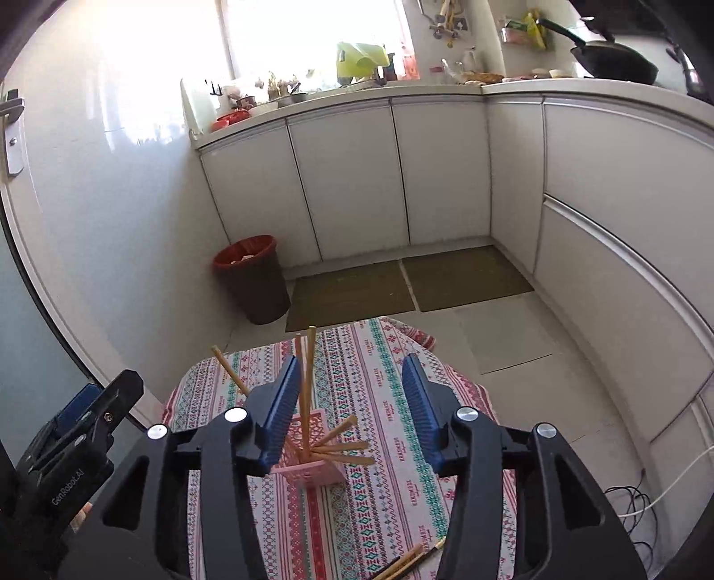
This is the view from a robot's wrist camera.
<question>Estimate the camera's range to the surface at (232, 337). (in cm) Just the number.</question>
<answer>105.1</answer>
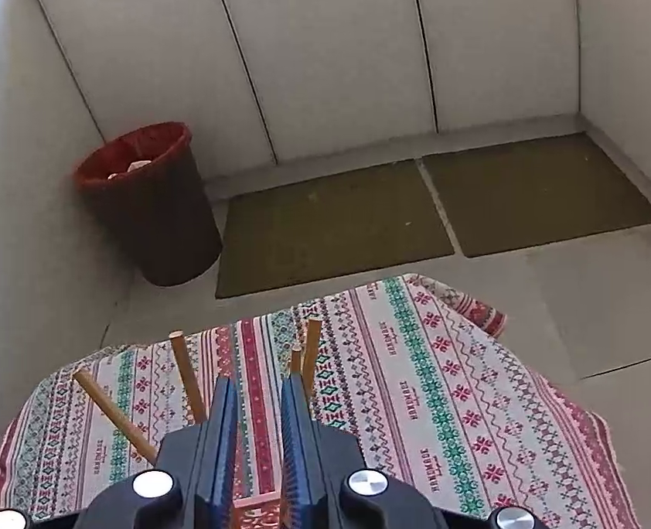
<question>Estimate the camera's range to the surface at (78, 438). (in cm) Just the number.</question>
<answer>43.7</answer>
